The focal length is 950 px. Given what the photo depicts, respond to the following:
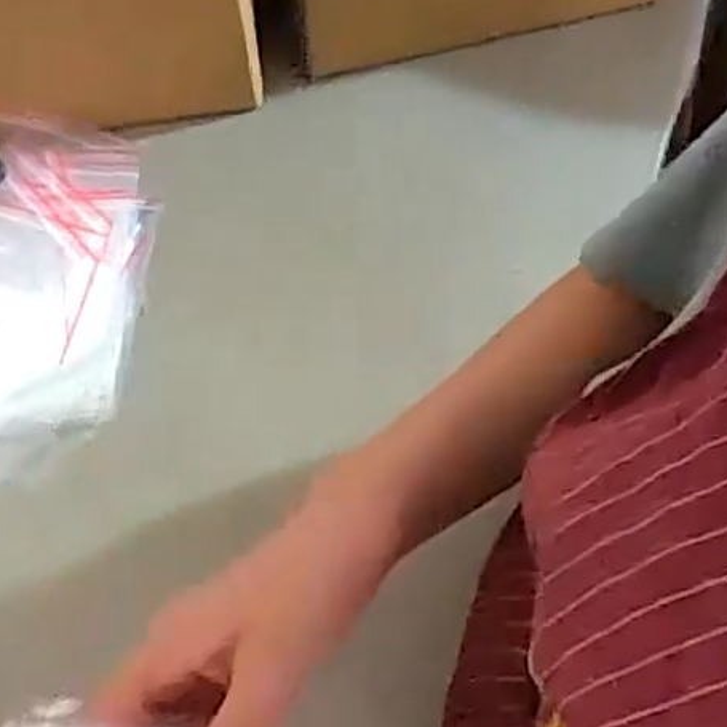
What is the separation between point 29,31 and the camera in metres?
0.656

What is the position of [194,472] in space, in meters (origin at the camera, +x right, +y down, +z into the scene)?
(-0.103, 0.064, 0.595)

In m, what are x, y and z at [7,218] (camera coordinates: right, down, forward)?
(-0.246, -0.102, 0.663)

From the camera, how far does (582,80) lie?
0.817 m

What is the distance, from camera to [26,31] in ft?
2.150

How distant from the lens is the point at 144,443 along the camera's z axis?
0.599 meters

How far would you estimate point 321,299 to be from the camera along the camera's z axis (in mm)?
669

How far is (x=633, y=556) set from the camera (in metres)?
0.264

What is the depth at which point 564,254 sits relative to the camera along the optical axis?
2.204ft

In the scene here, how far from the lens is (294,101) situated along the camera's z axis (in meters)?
0.726

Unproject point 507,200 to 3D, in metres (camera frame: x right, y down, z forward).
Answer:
(0.106, -0.121, 0.692)

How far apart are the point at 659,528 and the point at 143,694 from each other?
21.7 centimetres

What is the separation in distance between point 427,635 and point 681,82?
22.00 inches

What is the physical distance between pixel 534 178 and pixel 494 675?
39.5 cm

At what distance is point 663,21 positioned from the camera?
2.575 feet

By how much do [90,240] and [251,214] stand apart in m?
0.113

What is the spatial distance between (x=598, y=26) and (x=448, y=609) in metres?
0.511
